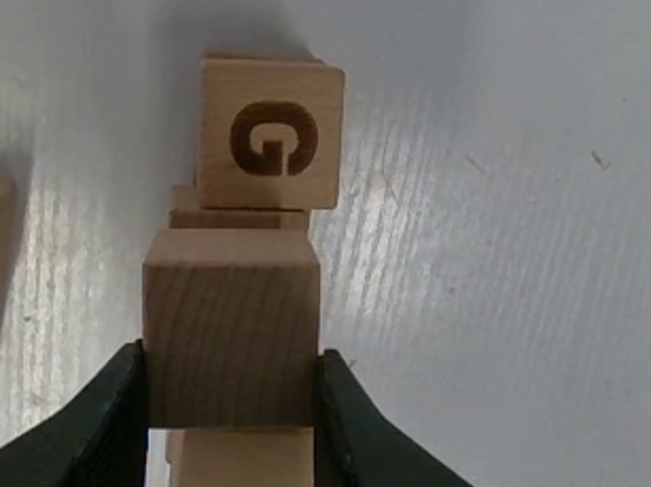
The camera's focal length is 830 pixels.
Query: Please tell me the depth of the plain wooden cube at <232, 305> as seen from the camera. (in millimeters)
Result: 147 millimeters.
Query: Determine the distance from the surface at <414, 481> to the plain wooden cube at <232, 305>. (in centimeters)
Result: 6.6 centimeters.
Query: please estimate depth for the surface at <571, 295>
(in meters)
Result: 0.242 meters.
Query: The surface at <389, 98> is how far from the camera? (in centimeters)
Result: 21.9 centimeters.
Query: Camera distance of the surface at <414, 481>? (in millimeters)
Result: 87 millimeters.
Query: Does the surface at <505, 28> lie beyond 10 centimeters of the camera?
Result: Yes.
